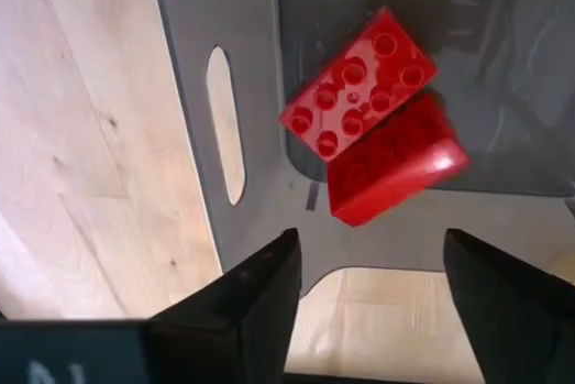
Q: In gripper coordinates, how is the red block @ (376,75) offset from the fingertips? (in cm)
A: right: 0.4 cm, up: 5.0 cm, forward: 5.1 cm
